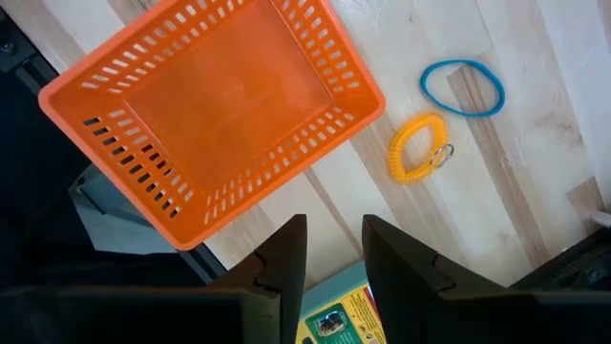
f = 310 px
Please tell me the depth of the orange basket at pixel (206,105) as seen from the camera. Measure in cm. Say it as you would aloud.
Twenty-two centimetres
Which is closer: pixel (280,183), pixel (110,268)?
Pixel (280,183)
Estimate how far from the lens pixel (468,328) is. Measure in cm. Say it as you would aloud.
Five centimetres
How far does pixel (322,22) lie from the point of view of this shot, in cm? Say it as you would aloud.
Seventeen centimetres
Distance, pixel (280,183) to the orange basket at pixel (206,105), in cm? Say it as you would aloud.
Nine centimetres
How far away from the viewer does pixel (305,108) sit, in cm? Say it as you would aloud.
Twenty-three centimetres
